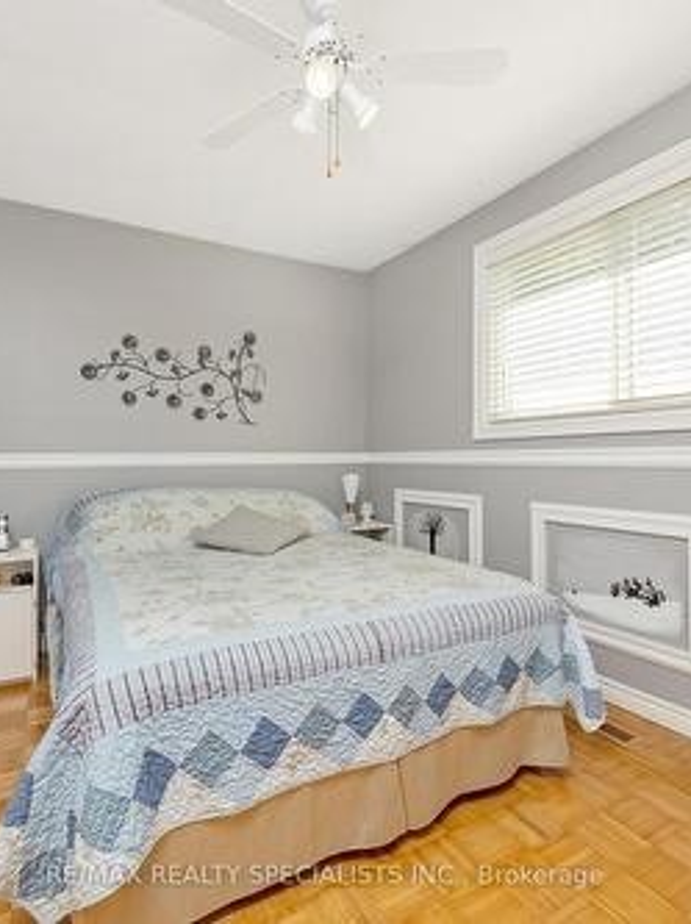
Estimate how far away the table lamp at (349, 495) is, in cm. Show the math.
Edge pixels: (350, 472), (350, 524)
Actual size ≈ 37.5 cm
Apparent size = 524 − 472 = 52 px
Focal length ≈ 510 px
Depth = focal length × actual size / apparent size = 510 × 37.5 / 52 = 367.8 cm
